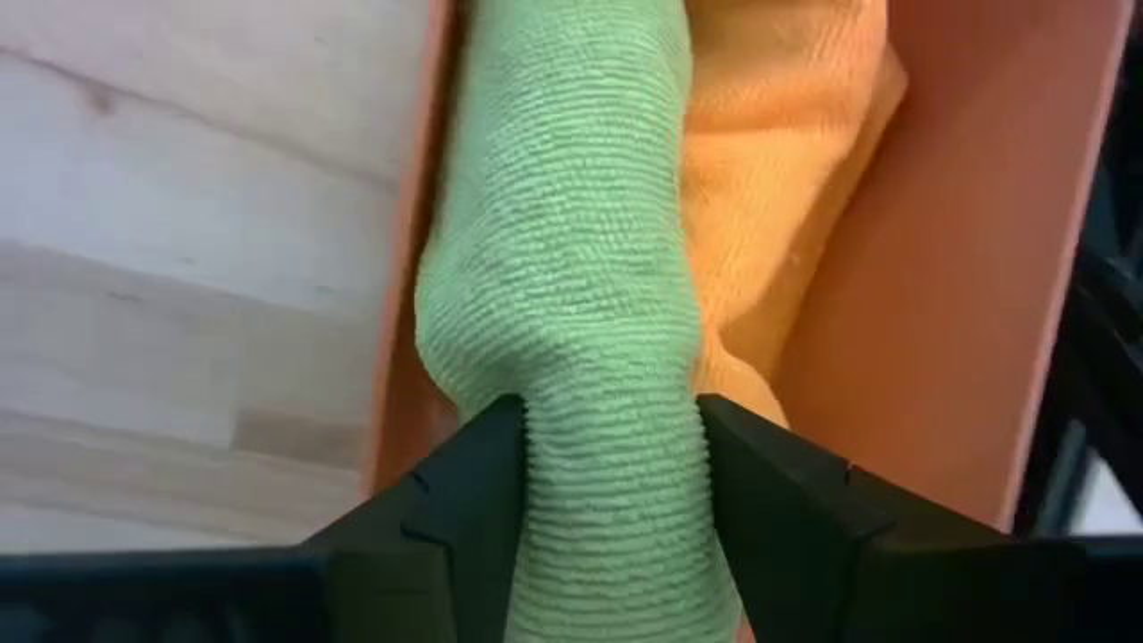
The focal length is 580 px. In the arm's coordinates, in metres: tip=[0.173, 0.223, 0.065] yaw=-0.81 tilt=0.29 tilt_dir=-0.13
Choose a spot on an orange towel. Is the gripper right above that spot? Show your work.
Orange towel: at (799, 77)
Spot straight below the gripper: (625, 421)
Offset right in the picture ≈ 0.059 m
Offset up in the picture ≈ 0.074 m
Picture right, in the arm's axes = (cos(yaw), sin(yaw)) = (cos(-0.81), sin(-0.81)) = (0.689, -0.724)
Picture up, in the arm's axes = (-sin(yaw), cos(yaw)) = (0.724, 0.689)
Move = offset right × picture right + offset up × picture up = 0.059 × (0.689, -0.724) + 0.074 × (0.724, 0.689) = (0.094, 0.008) m
New position = tip + move = (0.173, 0.223) + (0.094, 0.008) = (0.267, 0.231) m
Distance to move = √(0.094² + 0.008²) = 0.094 m
Lined up (within 0.02 m)? 0.094 ≥ 0.02, so no
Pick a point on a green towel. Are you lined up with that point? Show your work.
Green towel: at (558, 309)
Spot straight below the gripper: (625, 421)
Offset right in the picture ≈ -0.014 m
Offset up in the picture ≈ 0.023 m
Picture right, in the arm's axes = (cos(yaw), sin(yaw)) = (cos(-0.81), sin(-0.81)) = (0.689, -0.724)
Picture up, in the arm's axes = (-sin(yaw), cos(yaw)) = (0.724, 0.689)
Move = offset right × picture right + offset up × picture up = -0.014 × (0.689, -0.724) + 0.023 × (0.724, 0.689) = (0.007, 0.026) m
New position = tip + move = (0.173, 0.223) + (0.007, 0.026) = (0.180, 0.249) m
Distance to move = √(0.007² + 0.026²) = 0.027 m
Lined up (within 0.02 m)? 0.027 ≥ 0.02, so no
